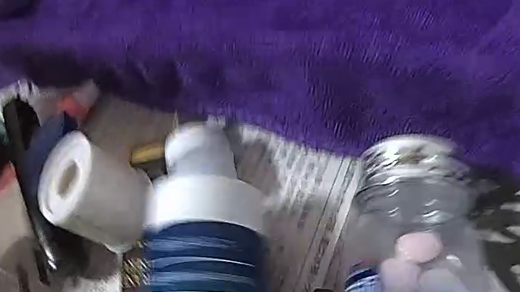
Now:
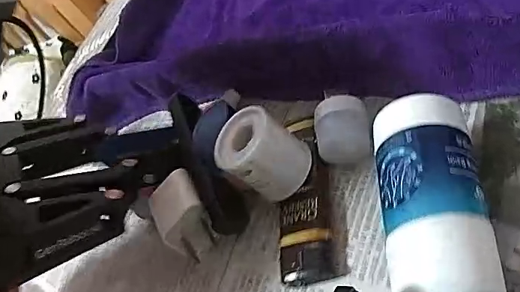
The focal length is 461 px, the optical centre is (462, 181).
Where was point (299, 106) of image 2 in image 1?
[161, 123]
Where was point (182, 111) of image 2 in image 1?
[18, 119]
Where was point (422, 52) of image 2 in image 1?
[300, 89]
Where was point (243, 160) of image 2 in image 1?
[62, 208]
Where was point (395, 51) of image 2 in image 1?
[268, 81]
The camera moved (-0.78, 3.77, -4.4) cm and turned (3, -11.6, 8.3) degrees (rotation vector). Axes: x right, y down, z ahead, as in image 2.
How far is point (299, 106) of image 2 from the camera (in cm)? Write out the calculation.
In image 1: (161, 123)
Lens distortion: too large to triangulate
Depth: about 22.1 cm
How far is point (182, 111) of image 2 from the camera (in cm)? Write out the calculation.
In image 1: (18, 119)
Lens distortion: too large to triangulate
Depth: about 19.1 cm
